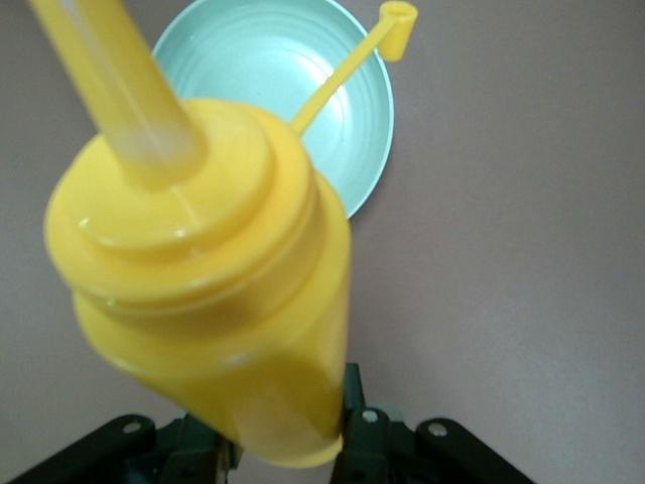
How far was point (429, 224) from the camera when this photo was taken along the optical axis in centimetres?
32.2

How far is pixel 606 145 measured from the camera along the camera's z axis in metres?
0.299

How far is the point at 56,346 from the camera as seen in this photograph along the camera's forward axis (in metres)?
0.378

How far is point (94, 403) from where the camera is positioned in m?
0.384

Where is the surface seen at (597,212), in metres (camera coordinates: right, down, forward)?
(0.216, -0.025, 0.307)

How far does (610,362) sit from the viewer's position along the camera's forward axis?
32.4cm

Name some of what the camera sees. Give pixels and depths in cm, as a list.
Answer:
- mint green plate [272, 61]: 31.0 cm
- yellow squeeze bottle [202, 272]: 5.3 cm

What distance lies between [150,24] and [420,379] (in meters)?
0.379

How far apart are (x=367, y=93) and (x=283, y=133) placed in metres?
0.255

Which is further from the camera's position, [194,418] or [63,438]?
[63,438]

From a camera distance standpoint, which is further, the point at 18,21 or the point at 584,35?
the point at 18,21

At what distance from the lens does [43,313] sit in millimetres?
373

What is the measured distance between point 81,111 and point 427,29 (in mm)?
299

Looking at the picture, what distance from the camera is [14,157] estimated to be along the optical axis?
0.351 m

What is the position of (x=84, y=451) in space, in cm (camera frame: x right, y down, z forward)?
(-6.2, 5.3, 9.9)

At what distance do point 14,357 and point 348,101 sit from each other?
0.405 metres

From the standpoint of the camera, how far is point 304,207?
6.1cm

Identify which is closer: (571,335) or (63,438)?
(571,335)
